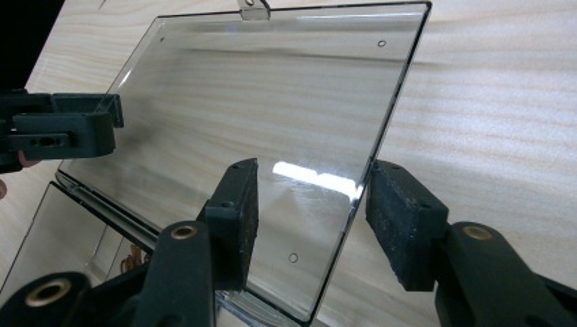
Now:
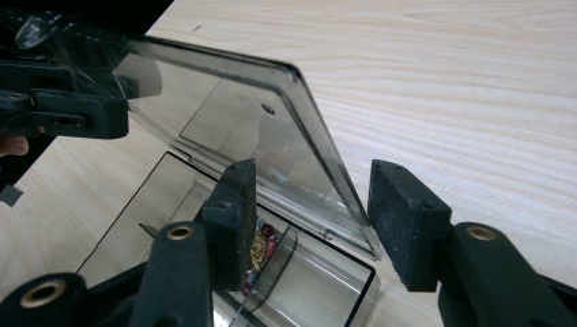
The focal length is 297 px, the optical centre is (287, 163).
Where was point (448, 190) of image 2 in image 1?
[420, 171]
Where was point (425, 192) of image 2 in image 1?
on the gripper
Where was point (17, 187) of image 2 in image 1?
out of view
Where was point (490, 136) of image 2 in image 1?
[476, 74]
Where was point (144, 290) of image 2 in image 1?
on the gripper
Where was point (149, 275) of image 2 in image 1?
on the gripper
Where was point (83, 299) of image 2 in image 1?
on the gripper
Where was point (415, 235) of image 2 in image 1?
on the gripper
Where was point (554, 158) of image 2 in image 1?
out of view
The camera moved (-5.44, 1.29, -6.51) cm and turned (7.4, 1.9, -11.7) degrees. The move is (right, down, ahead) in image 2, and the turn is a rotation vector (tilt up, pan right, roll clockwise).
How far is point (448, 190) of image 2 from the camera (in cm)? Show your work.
Match in image 1: (420, 171)
Lens distortion: small
With the camera's turn undone = (420, 171) rotated by (-7.4, -1.9, 11.7) degrees = (402, 235)
Disparity in x = 402 − 448 = -46 px
Pixels from centre = 402 − 287 = 115 px
Depth = (focal length × move right − pixels from centre × move ahead) / disparity = (297 × (-5.44) − 115 × (-6.51)) / (-46) = (-1615.68 − (-748.65)) / (-46) = -867.03 / (-46) = 18.8 cm
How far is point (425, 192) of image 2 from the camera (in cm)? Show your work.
Match in image 1: it moves with the camera, so can't triangulate
Depth ≈ 7.7 cm
